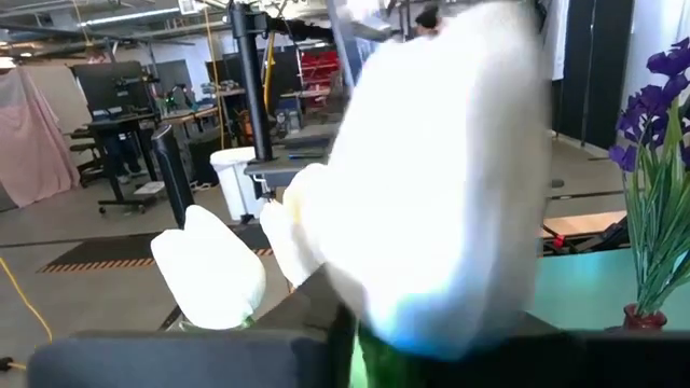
Question: Vertically in the frame, which direction is the red vase from the purple flower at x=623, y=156: down or up?
Answer: down

Question: Should the robot shift its gripper right or left to close the space between the gripper and the red vase?
Answer: right

Question: which way from the gripper is the purple flower in the image, left or right?
Answer: right

